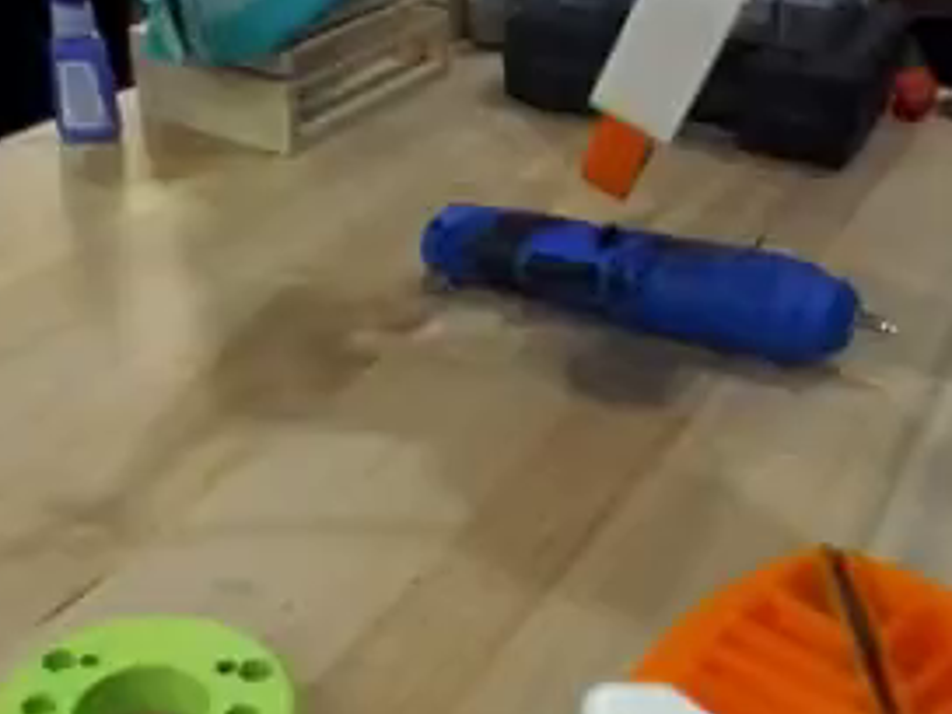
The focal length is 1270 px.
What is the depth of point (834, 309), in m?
0.558
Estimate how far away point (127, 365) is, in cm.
55.4
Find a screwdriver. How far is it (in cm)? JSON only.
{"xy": [729, 299], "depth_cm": 56.3}
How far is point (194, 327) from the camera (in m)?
0.585
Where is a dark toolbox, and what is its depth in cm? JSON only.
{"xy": [792, 96], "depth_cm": 76.2}
